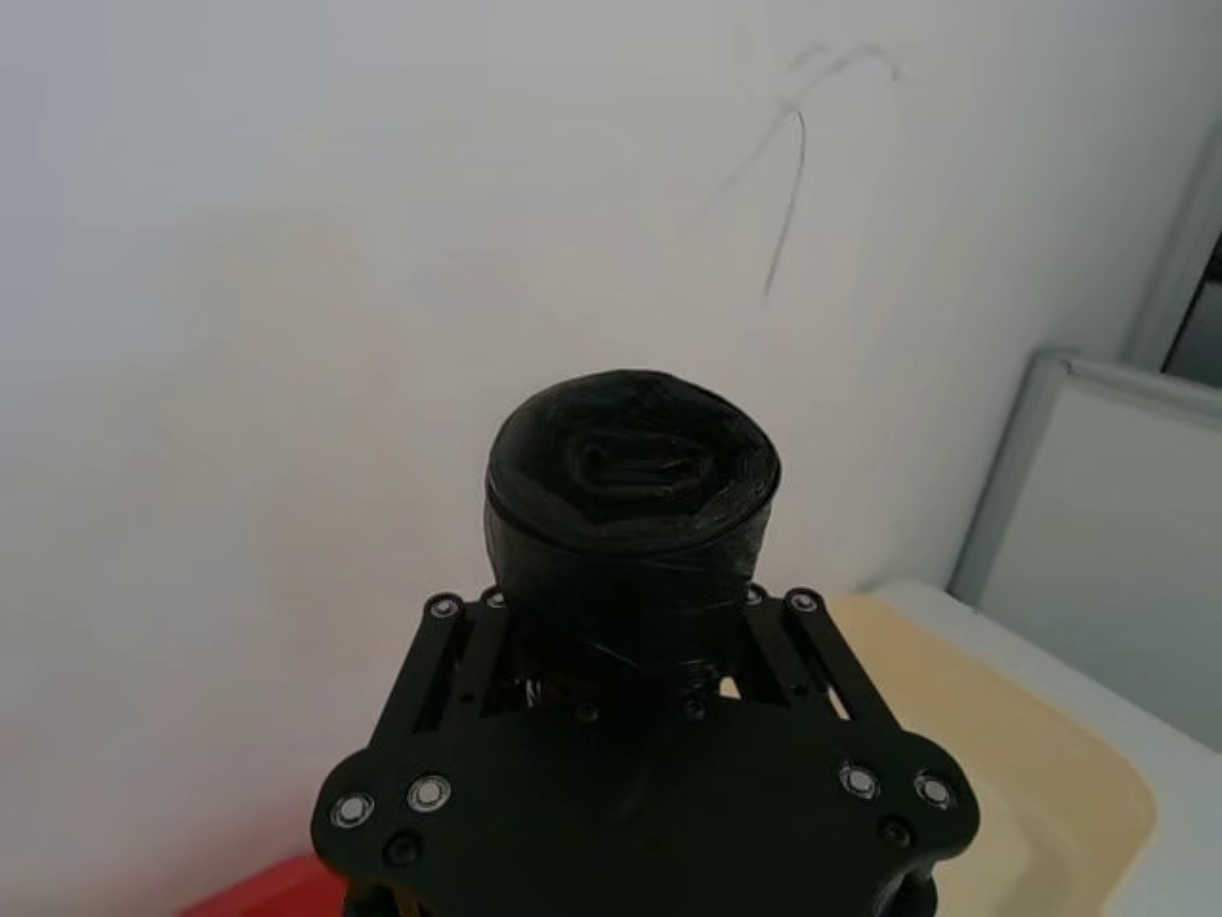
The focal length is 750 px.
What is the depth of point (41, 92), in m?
0.233
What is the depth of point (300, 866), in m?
0.401
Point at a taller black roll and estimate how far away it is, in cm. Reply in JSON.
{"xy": [634, 482], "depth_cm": 13.1}
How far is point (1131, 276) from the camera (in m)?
0.823
